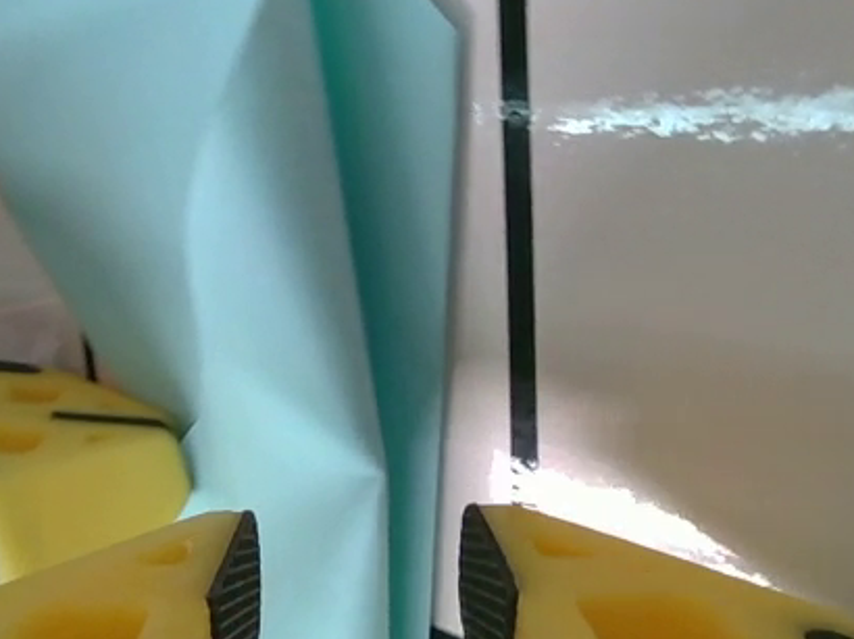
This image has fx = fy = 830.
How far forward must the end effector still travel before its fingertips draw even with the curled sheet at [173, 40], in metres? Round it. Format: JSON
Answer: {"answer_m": 0.07}
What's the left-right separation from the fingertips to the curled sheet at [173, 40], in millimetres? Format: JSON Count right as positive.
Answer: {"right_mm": -30}
